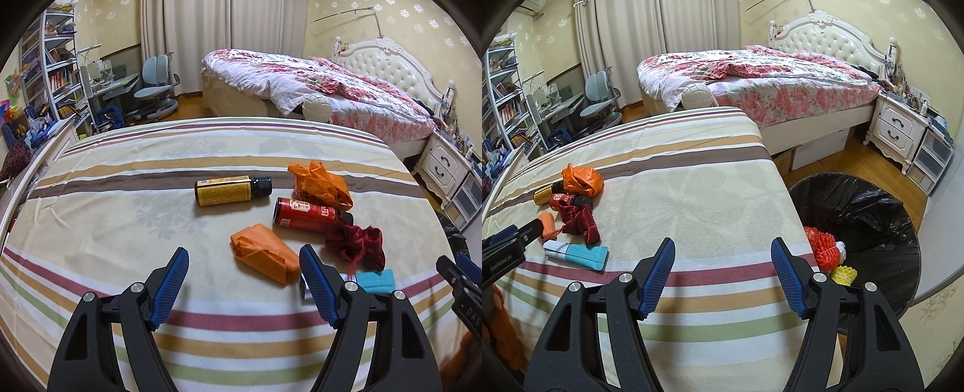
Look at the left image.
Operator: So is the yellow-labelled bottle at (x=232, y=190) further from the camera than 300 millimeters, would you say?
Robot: no
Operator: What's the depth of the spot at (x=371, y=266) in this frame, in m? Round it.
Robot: Approximately 0.12 meters.
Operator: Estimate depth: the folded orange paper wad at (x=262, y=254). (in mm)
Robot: 125 millimeters or so.
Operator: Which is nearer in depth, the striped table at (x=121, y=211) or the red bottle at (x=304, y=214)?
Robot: The closer one is the red bottle.
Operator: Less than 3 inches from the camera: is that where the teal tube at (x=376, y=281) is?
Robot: no
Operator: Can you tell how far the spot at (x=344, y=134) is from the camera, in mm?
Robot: Approximately 297 millimeters.
